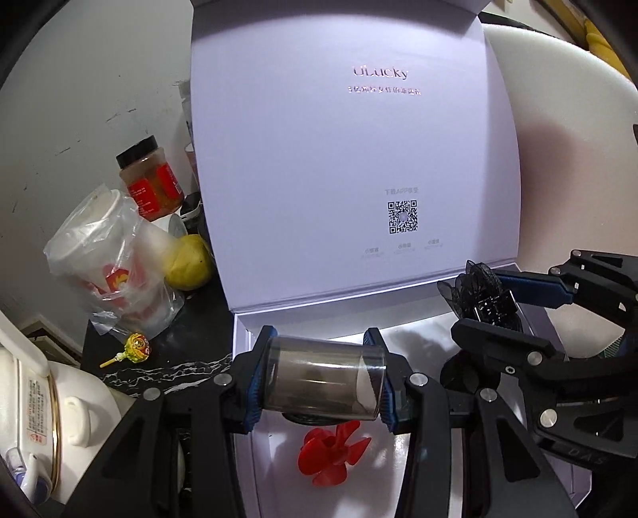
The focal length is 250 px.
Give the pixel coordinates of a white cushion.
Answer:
[566,140]

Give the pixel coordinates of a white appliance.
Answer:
(60, 418)

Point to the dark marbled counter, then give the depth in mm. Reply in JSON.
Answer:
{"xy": [168, 375], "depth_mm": 177}

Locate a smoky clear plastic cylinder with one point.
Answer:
(323, 385)

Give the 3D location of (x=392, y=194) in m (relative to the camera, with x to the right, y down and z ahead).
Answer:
(0.043, -0.043, 0.131)

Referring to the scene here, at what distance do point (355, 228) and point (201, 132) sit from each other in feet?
0.34

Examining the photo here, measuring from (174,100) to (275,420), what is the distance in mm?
367

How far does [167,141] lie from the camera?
25.3 cm

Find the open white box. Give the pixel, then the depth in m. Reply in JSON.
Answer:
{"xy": [243, 343], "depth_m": 0.146}

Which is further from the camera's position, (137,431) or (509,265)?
(509,265)

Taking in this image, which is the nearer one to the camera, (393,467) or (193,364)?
(393,467)

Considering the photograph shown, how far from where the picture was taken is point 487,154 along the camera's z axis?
0.12 metres

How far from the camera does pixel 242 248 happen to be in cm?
13.5

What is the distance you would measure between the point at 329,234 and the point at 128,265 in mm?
163

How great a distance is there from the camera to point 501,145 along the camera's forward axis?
0.400 ft

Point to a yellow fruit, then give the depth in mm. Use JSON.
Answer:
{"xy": [190, 257], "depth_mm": 207}

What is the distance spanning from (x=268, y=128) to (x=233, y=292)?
0.10 m

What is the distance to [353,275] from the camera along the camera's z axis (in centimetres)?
14.6

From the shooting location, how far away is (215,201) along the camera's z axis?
0.408ft

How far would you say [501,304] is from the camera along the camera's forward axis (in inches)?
3.98

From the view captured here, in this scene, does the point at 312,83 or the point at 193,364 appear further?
the point at 193,364

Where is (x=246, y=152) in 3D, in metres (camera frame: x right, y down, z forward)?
(-0.038, -0.063, 0.117)

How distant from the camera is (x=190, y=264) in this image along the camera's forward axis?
0.679 feet
